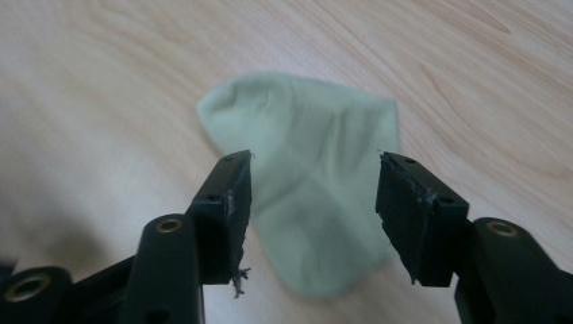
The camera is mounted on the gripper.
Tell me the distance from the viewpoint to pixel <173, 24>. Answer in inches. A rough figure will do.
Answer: 8
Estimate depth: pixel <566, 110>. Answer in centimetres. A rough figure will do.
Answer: 17
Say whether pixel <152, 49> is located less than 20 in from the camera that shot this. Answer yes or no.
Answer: Yes
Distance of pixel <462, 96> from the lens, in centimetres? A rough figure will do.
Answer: 17
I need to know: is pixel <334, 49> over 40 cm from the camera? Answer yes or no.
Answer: No
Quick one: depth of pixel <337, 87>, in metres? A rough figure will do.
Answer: 0.17
